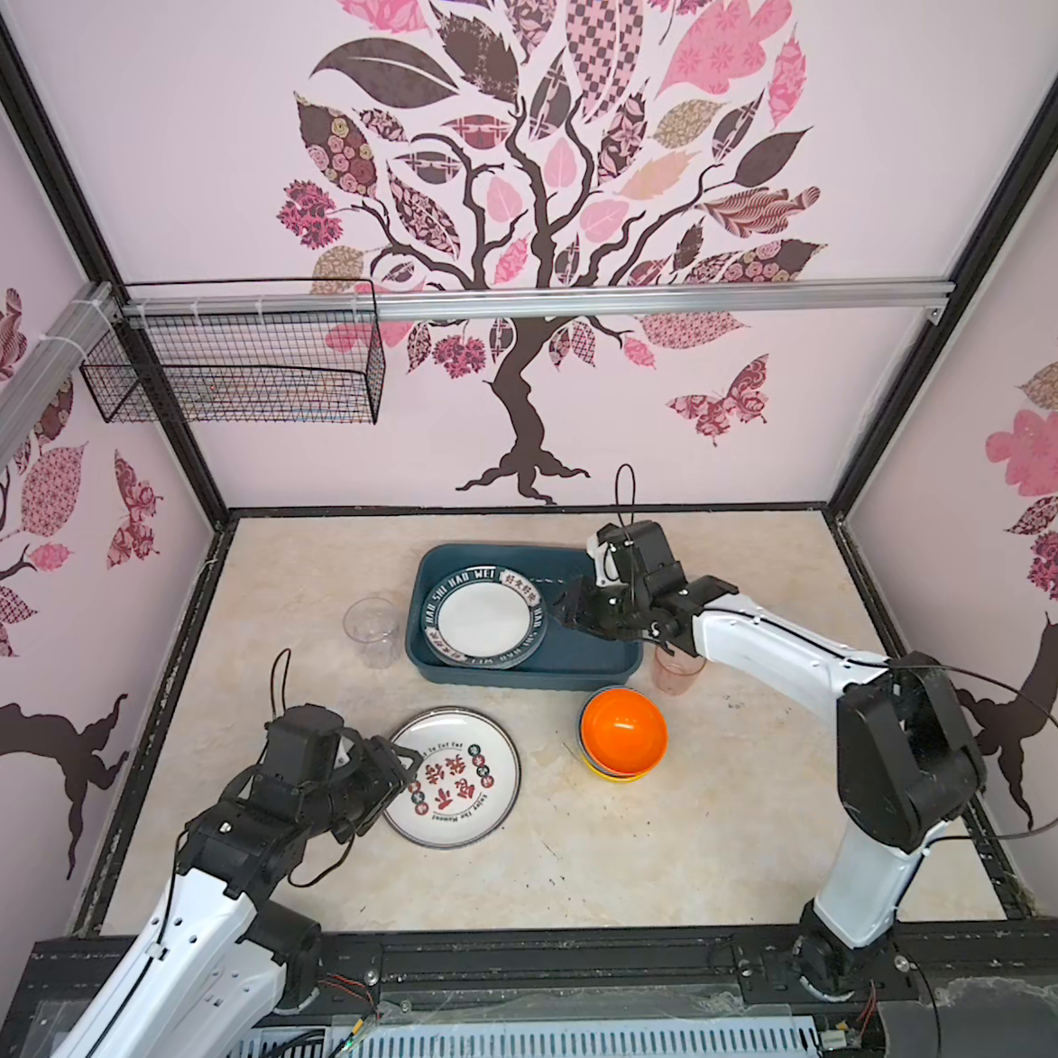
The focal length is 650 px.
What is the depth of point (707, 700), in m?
0.99
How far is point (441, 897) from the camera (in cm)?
82.0
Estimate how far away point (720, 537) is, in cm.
120.1
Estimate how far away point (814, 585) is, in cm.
112.5
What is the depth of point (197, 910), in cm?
50.0
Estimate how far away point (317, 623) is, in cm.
110.0
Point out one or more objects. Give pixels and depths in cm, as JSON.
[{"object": "orange plastic bowl", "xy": [623, 731], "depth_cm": 86.7}, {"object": "yellow plastic bowl", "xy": [611, 777], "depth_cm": 85.0}, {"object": "clear cup", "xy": [372, 621], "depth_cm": 104.7}, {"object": "black base rail", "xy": [1036, 1002], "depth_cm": 73.8}, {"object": "black wire basket", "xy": [138, 372], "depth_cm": 99.6}]
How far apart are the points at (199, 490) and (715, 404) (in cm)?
93.3
